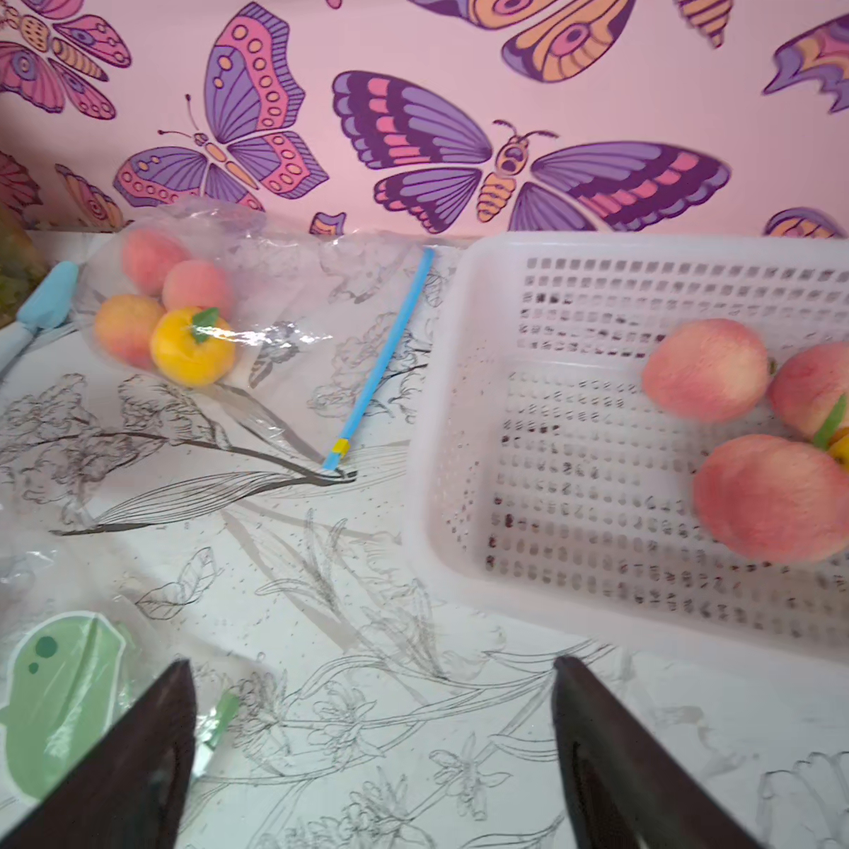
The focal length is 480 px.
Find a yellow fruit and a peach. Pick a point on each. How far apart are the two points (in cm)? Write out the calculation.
Yellow fruit: at (192, 361), depth: about 43.0 cm
Peach: at (706, 373), depth: about 32.1 cm
Offset across the image: about 38.7 cm
Depth offset = 43.0 - 32.1 = 10.9 cm
Total distance = sqrt(offset across the image^2 + depth offset^2) = sqrt(38.7^2 + 10.9^2) = 40.2 cm
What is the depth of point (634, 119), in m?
0.425
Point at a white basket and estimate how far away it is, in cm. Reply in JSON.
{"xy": [550, 526], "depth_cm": 34.8}
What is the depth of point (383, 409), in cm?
42.9
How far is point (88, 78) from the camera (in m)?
0.525
